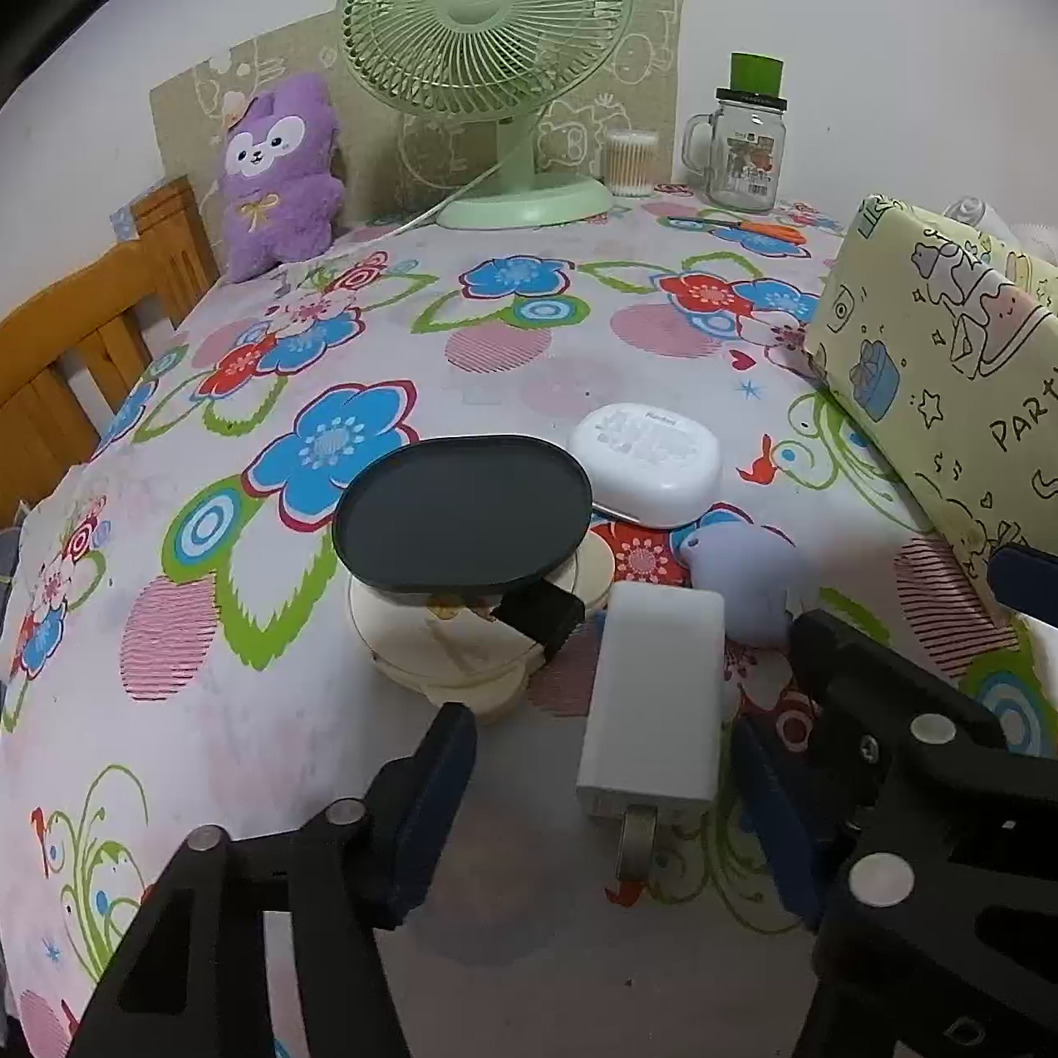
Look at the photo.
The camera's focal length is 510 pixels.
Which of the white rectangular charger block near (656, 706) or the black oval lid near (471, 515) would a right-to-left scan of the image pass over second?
the black oval lid
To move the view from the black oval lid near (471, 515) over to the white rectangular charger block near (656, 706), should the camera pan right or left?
right
